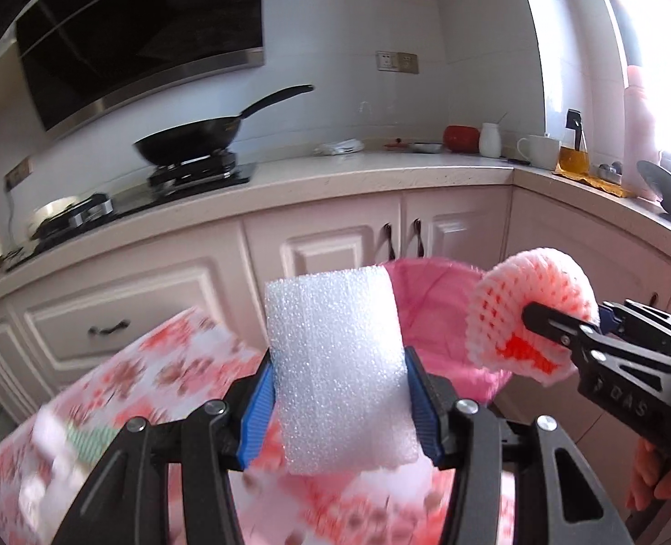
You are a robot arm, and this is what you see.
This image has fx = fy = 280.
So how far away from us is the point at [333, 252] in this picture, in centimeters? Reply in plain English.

I'd estimate 52.6 cm.

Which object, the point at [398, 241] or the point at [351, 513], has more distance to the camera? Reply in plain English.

The point at [398, 241], it's more distant.

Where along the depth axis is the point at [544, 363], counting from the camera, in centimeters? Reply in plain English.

It's roughly 12.9 cm from the lens.

